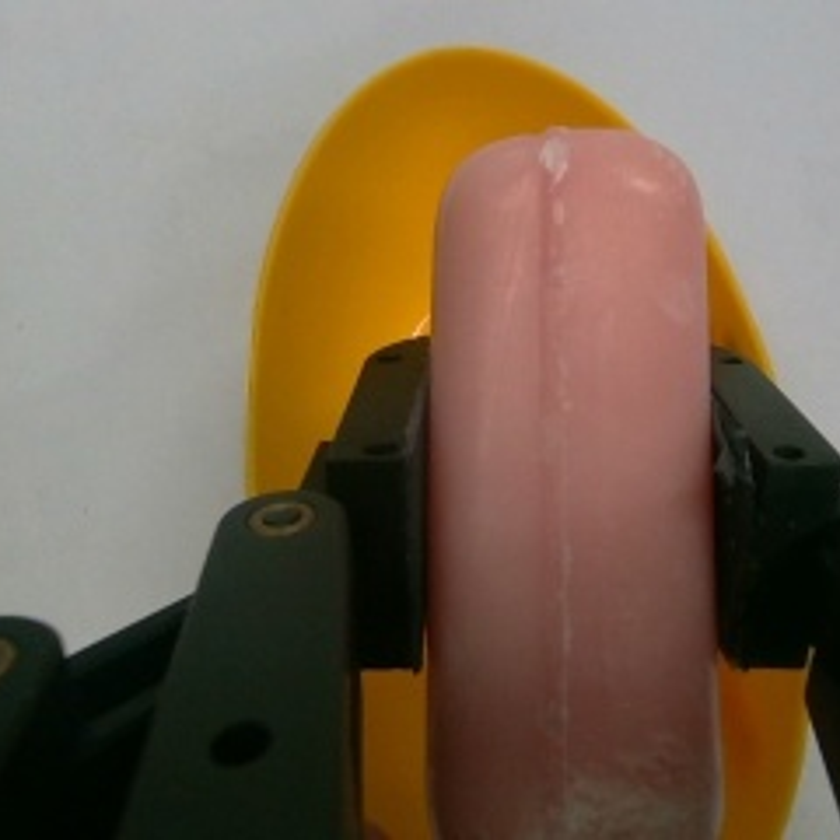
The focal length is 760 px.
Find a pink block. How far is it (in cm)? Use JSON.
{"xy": [572, 740], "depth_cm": 6.4}
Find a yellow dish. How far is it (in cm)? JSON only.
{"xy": [460, 96], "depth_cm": 12.1}
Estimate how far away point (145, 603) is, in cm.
15.1
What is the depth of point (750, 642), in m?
0.07
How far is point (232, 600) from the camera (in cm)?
6.3
